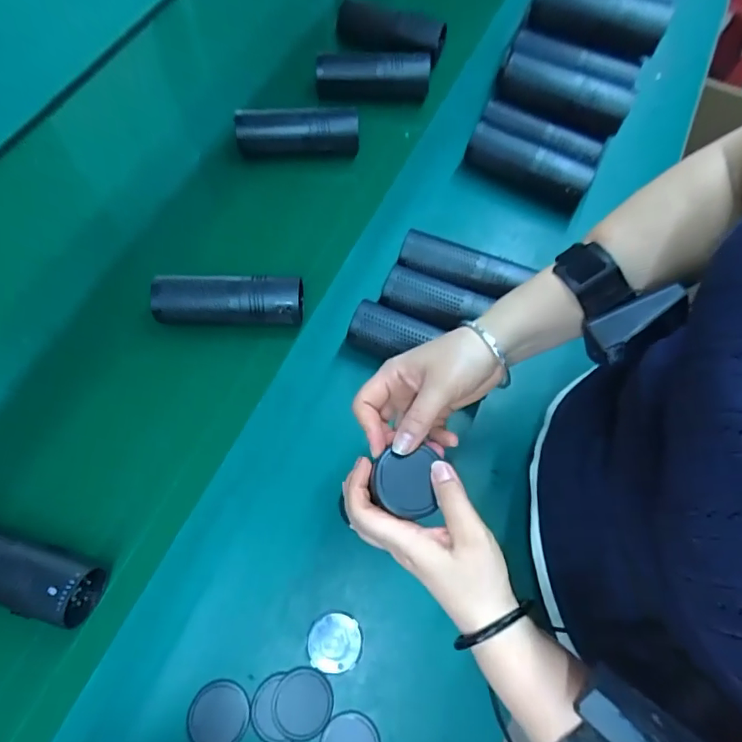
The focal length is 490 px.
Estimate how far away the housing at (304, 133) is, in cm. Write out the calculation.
Edges: (235, 133), (358, 132)
Real span ≈ 16.7 cm
Span in pixels = sqrt((358 - 235)^2 + (133 - 132)^2) = 123 px
Depth = focal length * real span / span in pixels = 490 * 16.7 / 123 = 66.5 cm
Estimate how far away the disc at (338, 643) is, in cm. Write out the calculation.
Edges: (334, 611), (334, 674)
Real span ≈ 5.7 cm
Span in pixels = 674 - 611 = 63 px
Depth = focal length * real span / span in pixels = 490 * 5.7 / 63 = 44.3 cm
